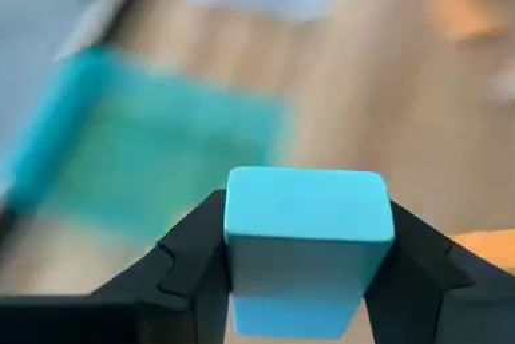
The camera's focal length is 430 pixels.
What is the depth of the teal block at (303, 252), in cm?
7.9
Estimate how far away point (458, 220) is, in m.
0.363
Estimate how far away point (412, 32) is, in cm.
45.0
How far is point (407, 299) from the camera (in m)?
0.073
